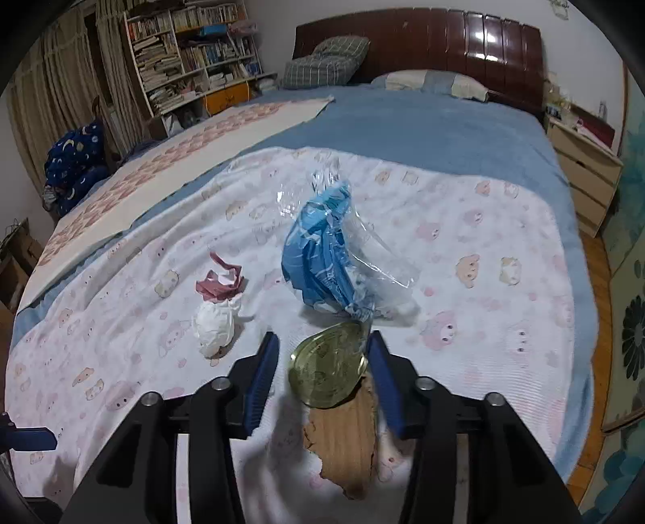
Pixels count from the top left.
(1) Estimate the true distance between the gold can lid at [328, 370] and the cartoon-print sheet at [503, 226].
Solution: 21.5 centimetres
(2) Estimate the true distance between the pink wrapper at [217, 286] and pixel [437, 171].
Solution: 31.6 centimetres
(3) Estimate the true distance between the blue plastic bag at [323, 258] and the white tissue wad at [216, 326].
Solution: 9.4 centimetres
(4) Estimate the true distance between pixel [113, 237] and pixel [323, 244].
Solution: 46.6 centimetres
